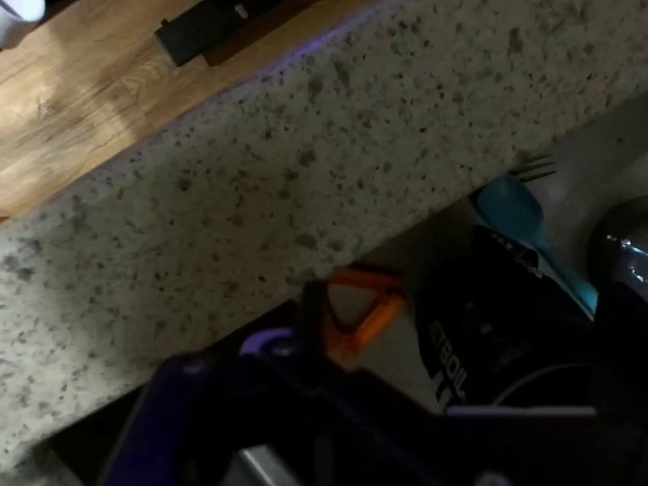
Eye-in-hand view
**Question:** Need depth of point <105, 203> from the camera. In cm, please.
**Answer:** I'd say 22.2 centimeters.

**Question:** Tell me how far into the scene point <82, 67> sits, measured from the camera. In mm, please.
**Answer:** I'd estimate 1088 millimeters.

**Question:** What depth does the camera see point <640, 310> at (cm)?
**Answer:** Maybe 12.8 centimeters.

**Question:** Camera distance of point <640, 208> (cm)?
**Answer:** I'd say 38.0 centimeters.

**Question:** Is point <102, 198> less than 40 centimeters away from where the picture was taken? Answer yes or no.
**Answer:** yes

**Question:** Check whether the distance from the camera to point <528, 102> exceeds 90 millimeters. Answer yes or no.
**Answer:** yes

